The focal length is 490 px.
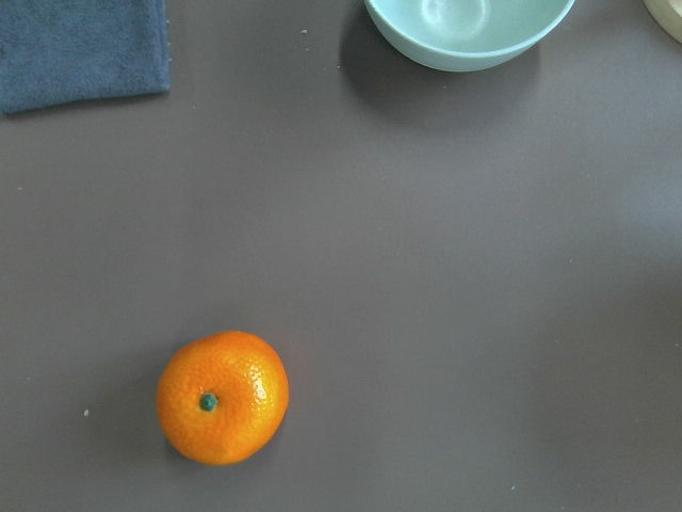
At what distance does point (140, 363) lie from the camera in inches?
12.36

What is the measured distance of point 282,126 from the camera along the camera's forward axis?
334mm

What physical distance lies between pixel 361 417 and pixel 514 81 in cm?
24.4

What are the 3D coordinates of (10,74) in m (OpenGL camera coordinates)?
(-0.225, 0.122, -0.331)

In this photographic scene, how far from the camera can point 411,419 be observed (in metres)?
0.31

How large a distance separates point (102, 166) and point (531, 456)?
0.33m

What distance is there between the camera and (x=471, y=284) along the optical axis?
1.038ft

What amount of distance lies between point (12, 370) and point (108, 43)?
0.23 metres

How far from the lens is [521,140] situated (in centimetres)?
32.9

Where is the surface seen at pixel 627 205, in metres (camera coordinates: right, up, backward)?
(0.186, 0.032, -0.321)

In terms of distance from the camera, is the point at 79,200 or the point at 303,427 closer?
the point at 303,427

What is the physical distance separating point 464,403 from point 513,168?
156mm

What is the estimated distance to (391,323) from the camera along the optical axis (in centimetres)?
31.4

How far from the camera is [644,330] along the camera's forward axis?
0.31 metres

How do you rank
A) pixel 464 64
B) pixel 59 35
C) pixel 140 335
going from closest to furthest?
pixel 464 64 < pixel 140 335 < pixel 59 35

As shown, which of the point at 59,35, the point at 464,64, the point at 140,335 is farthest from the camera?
the point at 59,35

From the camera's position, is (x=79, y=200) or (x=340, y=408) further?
(x=79, y=200)

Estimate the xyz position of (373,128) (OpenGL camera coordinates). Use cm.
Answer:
(2.1, 8.5, -33.3)

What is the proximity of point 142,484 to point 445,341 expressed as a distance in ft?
0.68

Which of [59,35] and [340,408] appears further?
[59,35]

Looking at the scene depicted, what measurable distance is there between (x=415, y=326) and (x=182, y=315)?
0.15m

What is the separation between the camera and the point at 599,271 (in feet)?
1.04

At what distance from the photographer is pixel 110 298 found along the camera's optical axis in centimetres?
32.0
